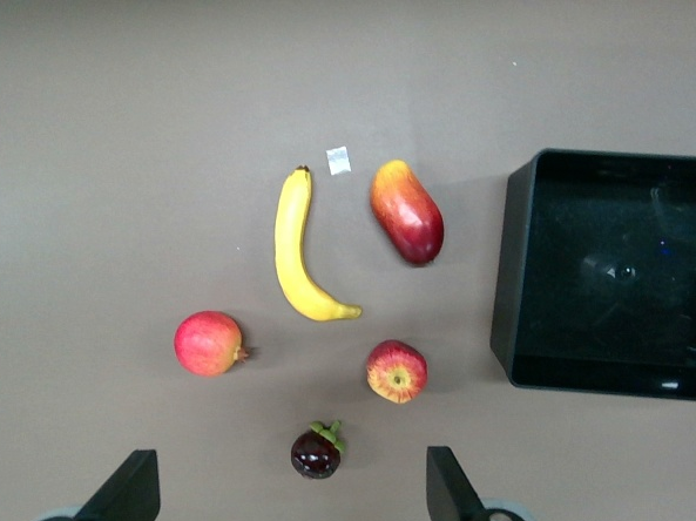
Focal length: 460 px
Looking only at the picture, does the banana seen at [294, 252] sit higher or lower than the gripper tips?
higher

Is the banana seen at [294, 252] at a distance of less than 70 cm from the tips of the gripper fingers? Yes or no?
yes

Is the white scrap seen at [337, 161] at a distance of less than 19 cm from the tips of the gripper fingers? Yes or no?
no

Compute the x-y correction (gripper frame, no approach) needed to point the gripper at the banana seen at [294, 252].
left 2.6 cm, then up 6.9 cm

